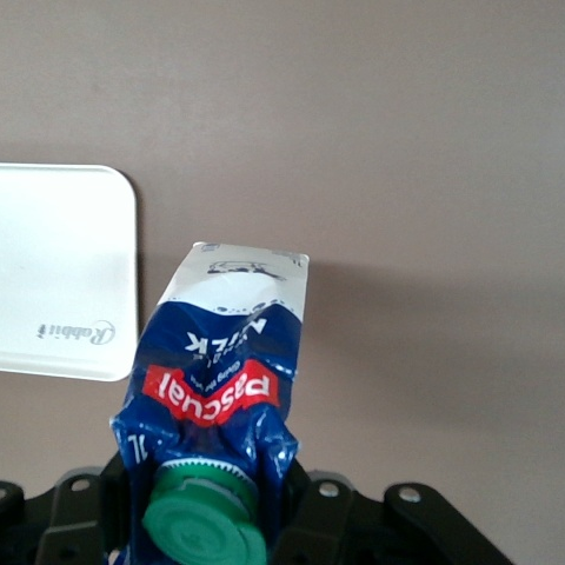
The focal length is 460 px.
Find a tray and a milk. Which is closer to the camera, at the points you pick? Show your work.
Tray: at (4, 277), depth ~ 48.9 cm
Milk: at (220, 366), depth ~ 13.6 cm
Depths: 13.6 < 48.9
Closer: milk
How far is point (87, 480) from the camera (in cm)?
11.8
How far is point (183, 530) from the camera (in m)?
0.111
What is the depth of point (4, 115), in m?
0.450
